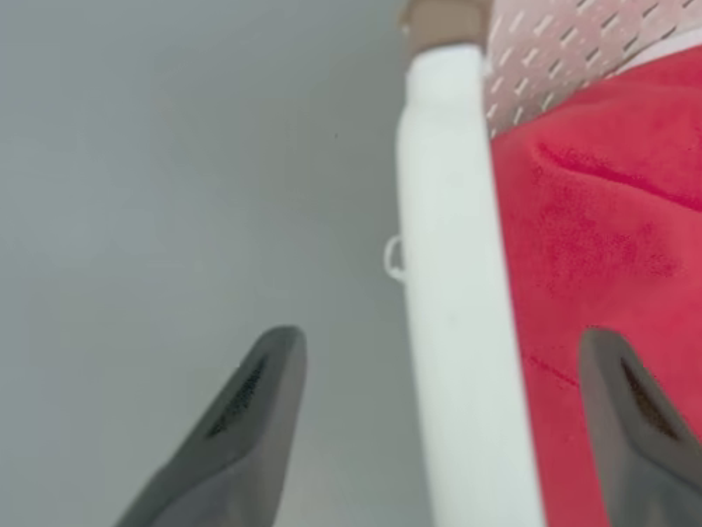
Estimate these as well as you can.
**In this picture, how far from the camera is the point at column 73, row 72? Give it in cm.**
The point at column 73, row 72 sits about 24.2 centimeters away.

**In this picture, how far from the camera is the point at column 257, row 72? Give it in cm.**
The point at column 257, row 72 sits about 24.0 centimeters away.

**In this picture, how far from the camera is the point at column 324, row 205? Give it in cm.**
The point at column 324, row 205 sits about 23.5 centimeters away.

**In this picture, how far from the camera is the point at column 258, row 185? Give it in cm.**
The point at column 258, row 185 sits about 23.7 centimeters away.

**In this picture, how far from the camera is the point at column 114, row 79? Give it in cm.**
The point at column 114, row 79 sits about 24.1 centimeters away.

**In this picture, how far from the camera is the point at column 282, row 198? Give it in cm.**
The point at column 282, row 198 sits about 23.6 centimeters away.

